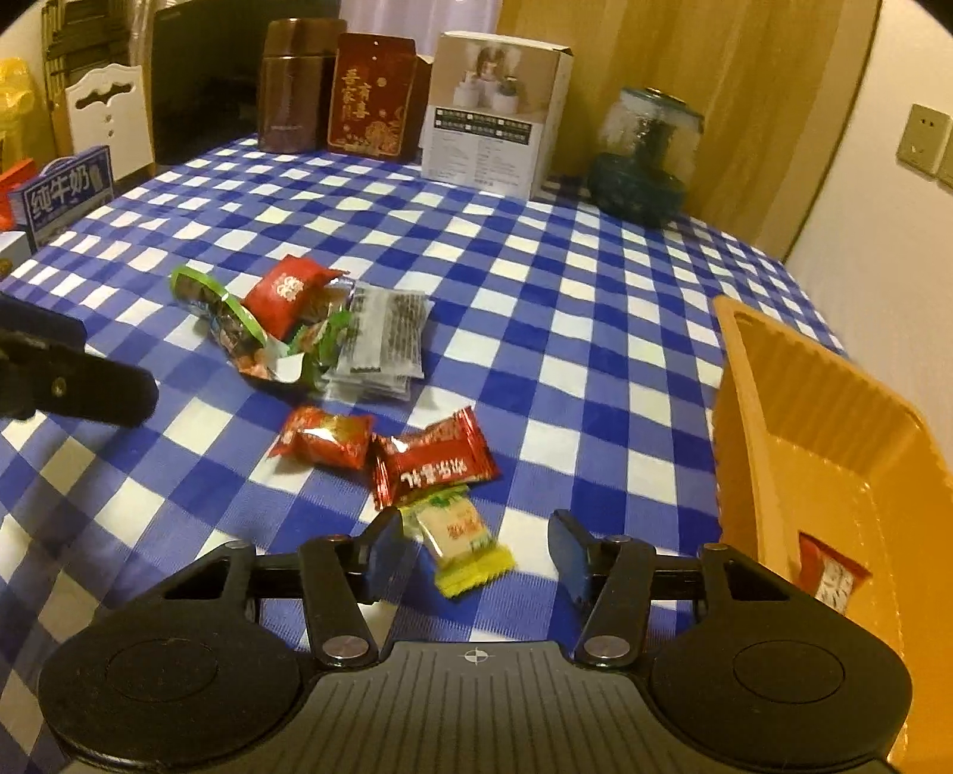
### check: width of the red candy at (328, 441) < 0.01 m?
nope

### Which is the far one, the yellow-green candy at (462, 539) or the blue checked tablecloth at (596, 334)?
the blue checked tablecloth

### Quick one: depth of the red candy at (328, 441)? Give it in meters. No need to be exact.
0.17 m

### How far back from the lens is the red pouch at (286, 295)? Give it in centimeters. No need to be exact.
24 cm

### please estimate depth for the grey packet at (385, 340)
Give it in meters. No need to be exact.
0.22 m

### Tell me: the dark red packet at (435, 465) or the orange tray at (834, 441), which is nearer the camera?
the dark red packet

